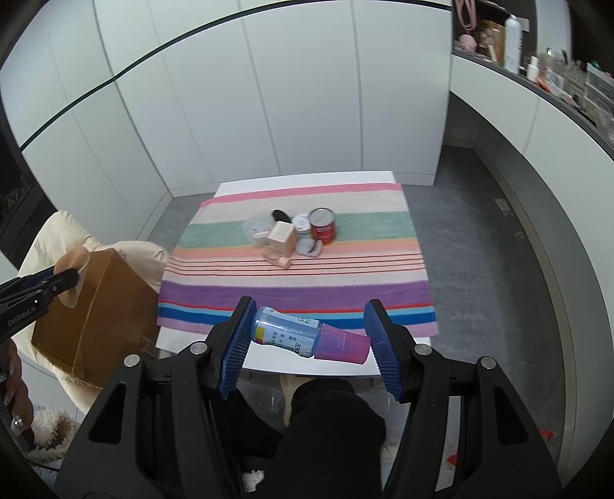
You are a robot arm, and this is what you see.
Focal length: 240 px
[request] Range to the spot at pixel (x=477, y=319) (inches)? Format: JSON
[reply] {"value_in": 29.4}
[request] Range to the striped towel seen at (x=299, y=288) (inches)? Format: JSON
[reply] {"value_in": 18.0}
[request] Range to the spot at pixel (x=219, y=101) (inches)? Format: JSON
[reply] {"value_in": 39.4}
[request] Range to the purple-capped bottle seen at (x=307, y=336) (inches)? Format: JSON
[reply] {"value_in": 3.9}
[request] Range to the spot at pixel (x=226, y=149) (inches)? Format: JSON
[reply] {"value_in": 48.6}
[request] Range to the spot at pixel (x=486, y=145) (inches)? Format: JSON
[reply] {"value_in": 51.0}
